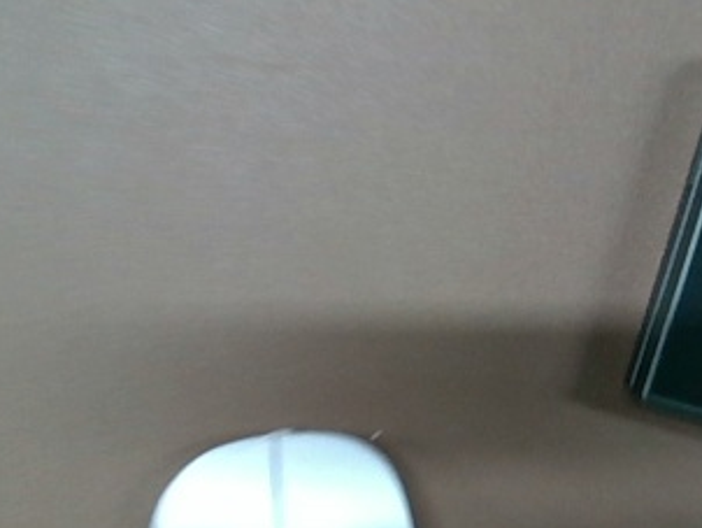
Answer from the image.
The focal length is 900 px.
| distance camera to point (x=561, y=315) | 8.1 inches. |
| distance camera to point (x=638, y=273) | 8.1 inches. |
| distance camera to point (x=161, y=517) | 7.8 inches. |
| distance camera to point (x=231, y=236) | 8.1 inches. |
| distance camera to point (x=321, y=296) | 8.1 inches. |
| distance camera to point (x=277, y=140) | 8.0 inches. |
